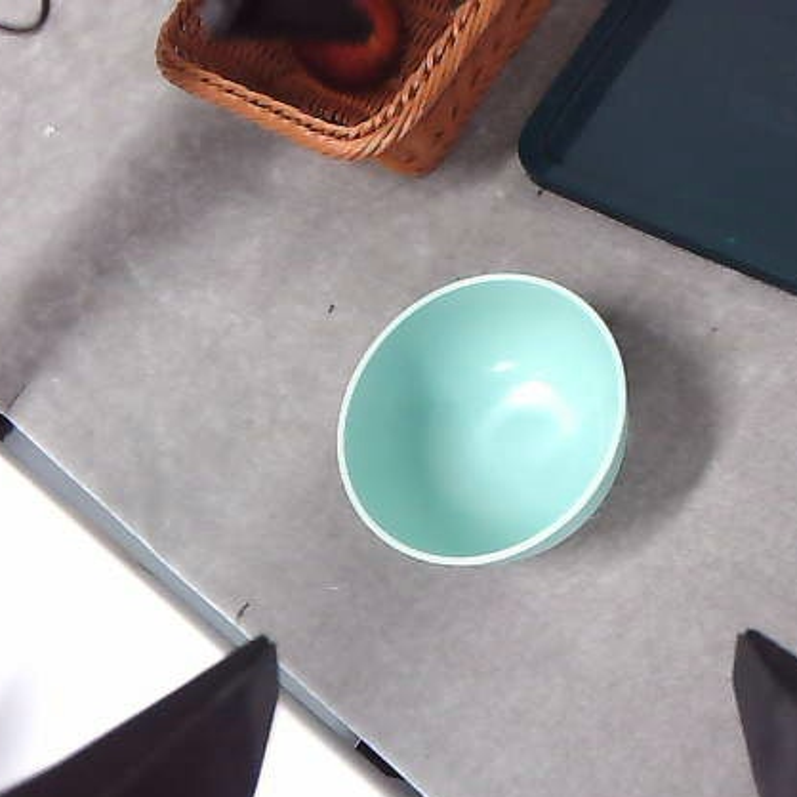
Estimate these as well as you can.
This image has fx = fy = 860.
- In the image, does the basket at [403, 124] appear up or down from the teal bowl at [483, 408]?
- Up.
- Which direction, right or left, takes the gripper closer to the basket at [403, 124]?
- Left.
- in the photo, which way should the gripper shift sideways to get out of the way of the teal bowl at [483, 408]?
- Right.
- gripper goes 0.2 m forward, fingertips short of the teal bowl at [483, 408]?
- Yep.
